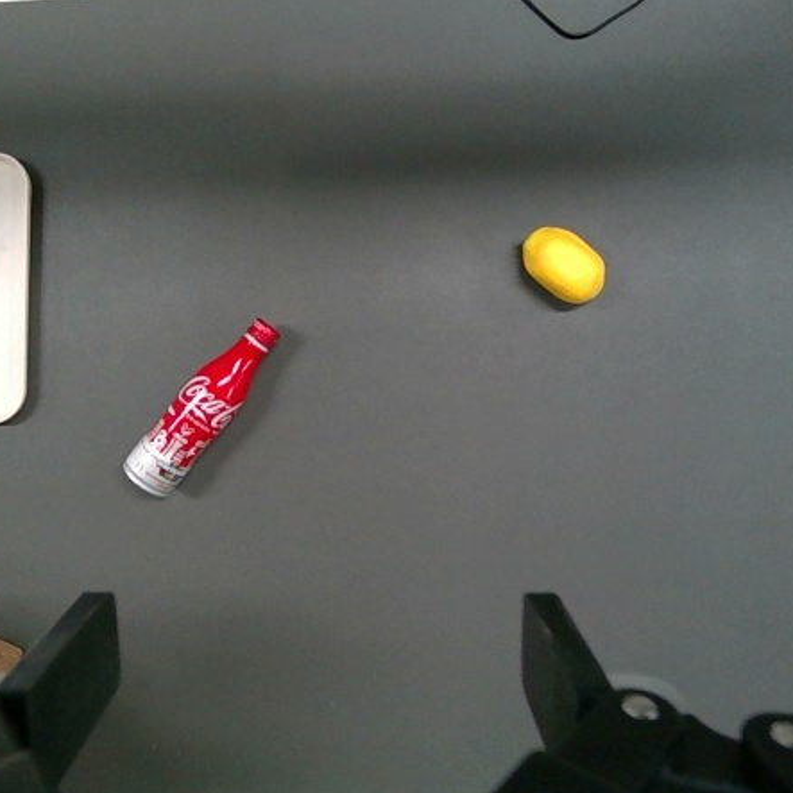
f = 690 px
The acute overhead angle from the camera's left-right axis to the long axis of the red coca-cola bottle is 50°.
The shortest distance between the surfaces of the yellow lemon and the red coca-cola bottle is 9.6 inches.
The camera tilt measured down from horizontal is 88°.
